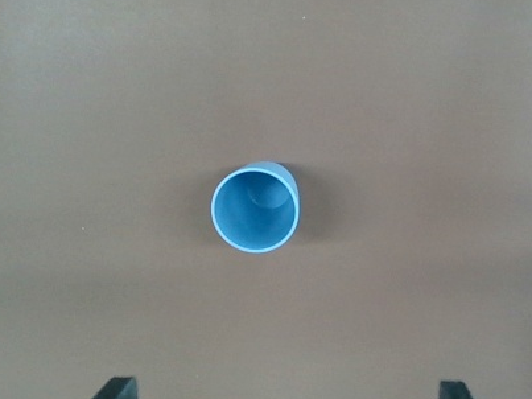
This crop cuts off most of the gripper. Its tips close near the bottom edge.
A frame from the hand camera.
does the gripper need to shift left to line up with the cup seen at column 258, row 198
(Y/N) Y
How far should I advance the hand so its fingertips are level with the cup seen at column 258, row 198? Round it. roughly 39 centimeters
